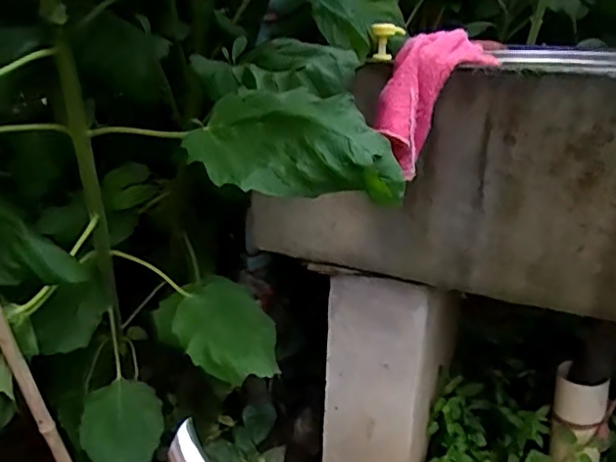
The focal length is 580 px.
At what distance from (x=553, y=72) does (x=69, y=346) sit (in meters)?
0.626

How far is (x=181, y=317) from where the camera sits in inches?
27.45

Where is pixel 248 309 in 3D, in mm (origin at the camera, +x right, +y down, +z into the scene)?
(-72, 95, 698)

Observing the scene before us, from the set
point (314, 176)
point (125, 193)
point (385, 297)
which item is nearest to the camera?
point (314, 176)

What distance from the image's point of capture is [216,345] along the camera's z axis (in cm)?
66.6

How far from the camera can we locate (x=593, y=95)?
545mm

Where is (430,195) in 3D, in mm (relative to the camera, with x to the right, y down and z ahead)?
(136, -40, 643)

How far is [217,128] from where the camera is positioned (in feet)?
1.737

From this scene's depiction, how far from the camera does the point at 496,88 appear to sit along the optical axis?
1.899 feet

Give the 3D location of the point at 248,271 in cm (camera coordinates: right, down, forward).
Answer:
(-10.2, 6.9, 98.5)

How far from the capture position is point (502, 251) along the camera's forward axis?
2.087ft

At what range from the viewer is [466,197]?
63.3cm

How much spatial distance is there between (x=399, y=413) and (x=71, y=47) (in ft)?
1.889

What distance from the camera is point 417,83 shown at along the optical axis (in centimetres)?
59.0

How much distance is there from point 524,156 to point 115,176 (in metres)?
0.574

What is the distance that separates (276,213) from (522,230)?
1.012 ft

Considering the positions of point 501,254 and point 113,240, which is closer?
point 501,254

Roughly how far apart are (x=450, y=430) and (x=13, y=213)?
0.713 m

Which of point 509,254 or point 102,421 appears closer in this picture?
point 509,254

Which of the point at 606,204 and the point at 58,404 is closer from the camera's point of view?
the point at 606,204

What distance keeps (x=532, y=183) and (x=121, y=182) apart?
1.891ft

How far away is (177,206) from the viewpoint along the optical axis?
94.0 cm

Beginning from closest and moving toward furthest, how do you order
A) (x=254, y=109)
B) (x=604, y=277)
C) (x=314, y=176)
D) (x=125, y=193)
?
(x=314, y=176)
(x=254, y=109)
(x=604, y=277)
(x=125, y=193)
